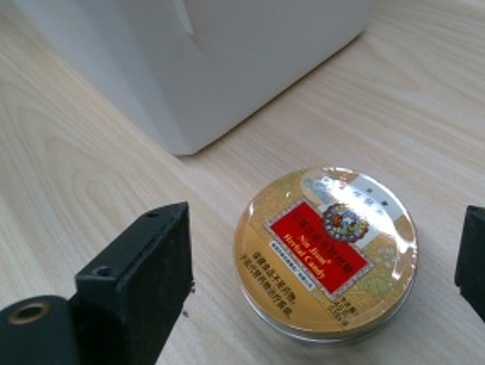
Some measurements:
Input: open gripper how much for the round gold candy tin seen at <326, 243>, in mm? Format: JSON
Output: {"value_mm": 68}
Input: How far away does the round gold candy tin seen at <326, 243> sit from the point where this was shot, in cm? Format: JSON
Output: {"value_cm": 14.1}
